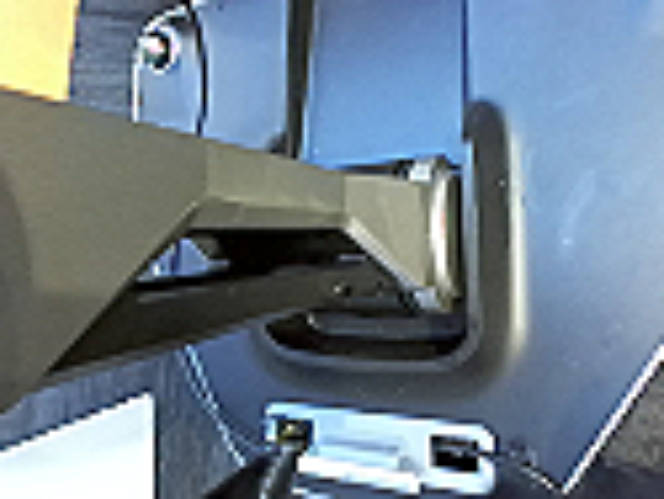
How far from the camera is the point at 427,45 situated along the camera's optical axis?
46.1 cm

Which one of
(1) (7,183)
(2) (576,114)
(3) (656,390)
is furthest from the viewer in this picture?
(3) (656,390)

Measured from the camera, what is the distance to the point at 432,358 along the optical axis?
382 millimetres

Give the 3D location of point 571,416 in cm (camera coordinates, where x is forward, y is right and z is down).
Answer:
(34.6, 18.5, 13.0)

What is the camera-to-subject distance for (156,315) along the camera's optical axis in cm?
15.7

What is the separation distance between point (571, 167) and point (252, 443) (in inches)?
15.70

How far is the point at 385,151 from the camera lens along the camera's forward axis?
0.461 m

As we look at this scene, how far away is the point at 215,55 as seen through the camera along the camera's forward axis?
1.805 ft

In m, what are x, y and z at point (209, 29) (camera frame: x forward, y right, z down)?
(0.558, -0.144, -0.261)

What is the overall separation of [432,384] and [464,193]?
16.6cm

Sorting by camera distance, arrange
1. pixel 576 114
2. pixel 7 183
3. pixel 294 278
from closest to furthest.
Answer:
pixel 7 183 → pixel 294 278 → pixel 576 114

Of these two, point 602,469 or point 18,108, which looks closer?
point 18,108

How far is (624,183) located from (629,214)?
2.5 cm

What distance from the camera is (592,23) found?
0.362m

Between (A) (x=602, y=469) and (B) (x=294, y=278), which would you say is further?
(A) (x=602, y=469)

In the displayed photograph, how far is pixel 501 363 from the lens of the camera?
1.222ft

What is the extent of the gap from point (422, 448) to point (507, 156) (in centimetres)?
26.0

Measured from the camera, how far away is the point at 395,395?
1.348 ft

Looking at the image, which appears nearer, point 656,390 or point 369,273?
point 369,273

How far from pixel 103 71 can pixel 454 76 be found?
883 millimetres

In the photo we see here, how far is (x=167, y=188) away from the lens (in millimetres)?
152

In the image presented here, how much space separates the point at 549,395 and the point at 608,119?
222 millimetres

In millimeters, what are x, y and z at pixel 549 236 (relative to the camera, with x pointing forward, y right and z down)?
(363, 175, -11)
